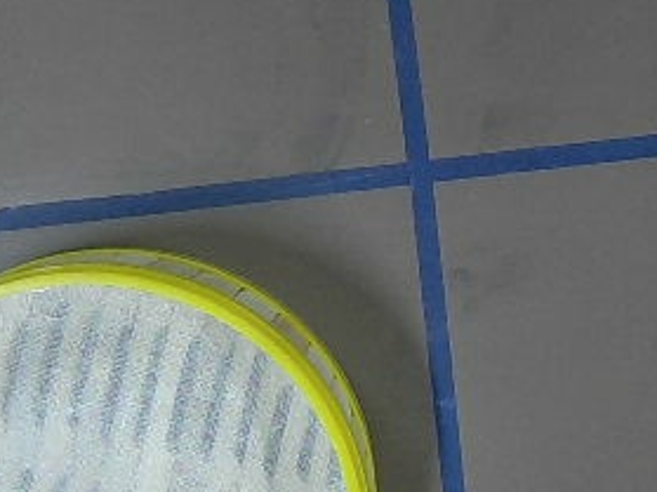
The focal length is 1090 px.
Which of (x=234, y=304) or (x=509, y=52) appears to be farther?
(x=509, y=52)

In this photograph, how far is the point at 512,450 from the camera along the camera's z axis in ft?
1.59

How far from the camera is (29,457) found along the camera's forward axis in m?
0.47

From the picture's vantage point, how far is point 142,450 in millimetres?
470

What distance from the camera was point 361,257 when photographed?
48.2 cm

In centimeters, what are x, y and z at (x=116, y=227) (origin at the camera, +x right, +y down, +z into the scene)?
(-9.0, -0.8, 49.0)

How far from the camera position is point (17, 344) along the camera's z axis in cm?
46.6

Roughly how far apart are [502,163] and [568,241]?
0.04 meters

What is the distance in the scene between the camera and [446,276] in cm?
47.9

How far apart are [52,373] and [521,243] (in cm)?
20.3

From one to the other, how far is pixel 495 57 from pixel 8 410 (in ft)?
0.82

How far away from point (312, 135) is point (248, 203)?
0.133 feet

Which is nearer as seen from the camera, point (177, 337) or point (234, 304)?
point (234, 304)

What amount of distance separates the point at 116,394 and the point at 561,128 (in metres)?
0.22

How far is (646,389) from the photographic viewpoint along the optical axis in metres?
0.48

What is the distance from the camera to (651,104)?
1.519ft

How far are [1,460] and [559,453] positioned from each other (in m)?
0.24

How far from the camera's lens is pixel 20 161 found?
19.33 inches

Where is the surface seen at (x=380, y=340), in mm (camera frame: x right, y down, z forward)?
(23, 42, 485)

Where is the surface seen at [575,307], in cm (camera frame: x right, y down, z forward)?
(11.0, 2.7, 47.6)

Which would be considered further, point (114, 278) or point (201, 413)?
point (201, 413)
